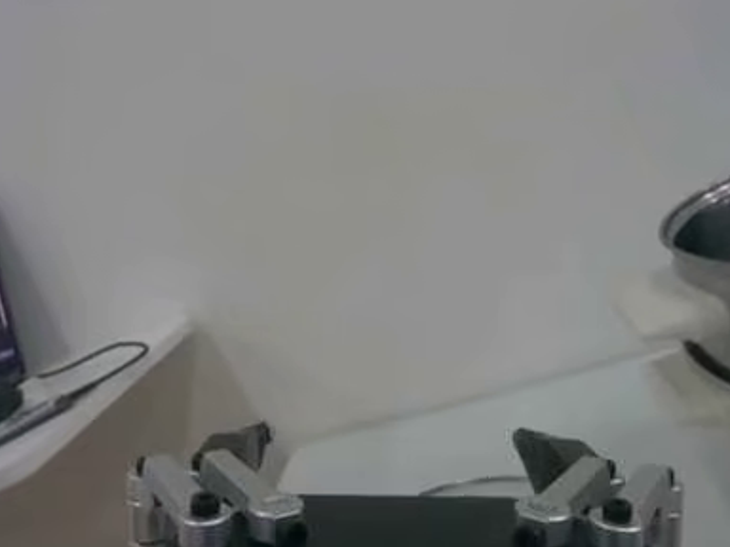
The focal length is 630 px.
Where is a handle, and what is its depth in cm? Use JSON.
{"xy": [673, 314], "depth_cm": 34.3}
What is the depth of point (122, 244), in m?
0.780
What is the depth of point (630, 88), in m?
0.653
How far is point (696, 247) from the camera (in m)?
0.430
